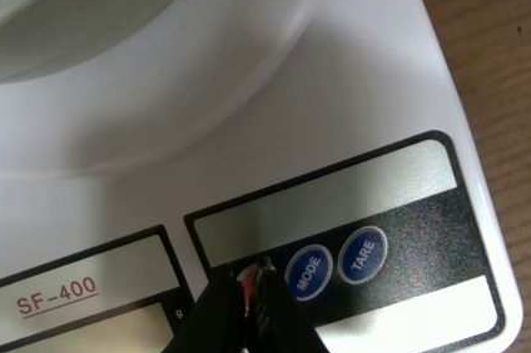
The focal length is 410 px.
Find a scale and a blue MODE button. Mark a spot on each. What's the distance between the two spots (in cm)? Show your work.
Scale: pixel (67, 230), depth ≈ 10.6 cm
Blue MODE button: pixel (309, 269), depth ≈ 10.4 cm
Difference across the image ≈ 6.4 cm
Depth difference = 10.6 - 10.4 = 0.2 cm
Straight-line distance = sqrt(difference across the image^2 + depth difference^2) = sqrt(6.4^2 + 0.2^2) = 6.4 cm
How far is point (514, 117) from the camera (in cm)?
11.8
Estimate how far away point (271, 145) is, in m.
0.101
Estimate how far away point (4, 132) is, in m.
0.093
